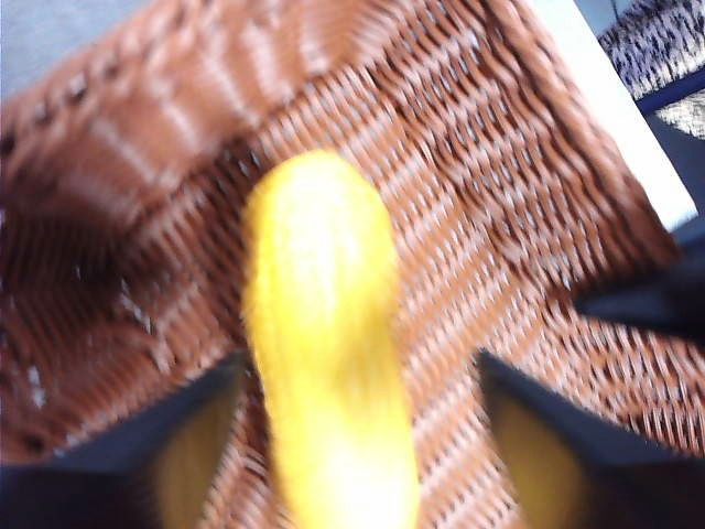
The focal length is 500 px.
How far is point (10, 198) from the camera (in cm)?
19.2
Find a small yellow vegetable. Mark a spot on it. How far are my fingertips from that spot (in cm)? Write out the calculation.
Where the fingertips would meet: pixel (360, 366), depth ≈ 13.3 cm
Small yellow vegetable: pixel (325, 332), depth ≈ 17.9 cm
Forward = object depth − fingertip depth = 17.9 − 13.3 = 4.6 cm
Right of the fingertips ≈ -1.3 cm
Down from the fingertips ≈ -0.3 cm
Total distance = √(forward² + right² + down²) = √(4.6² + (-1.3)² + (-0.3)²) = 4.8 cm
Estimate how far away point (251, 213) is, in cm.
19.3
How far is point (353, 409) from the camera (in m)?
0.179
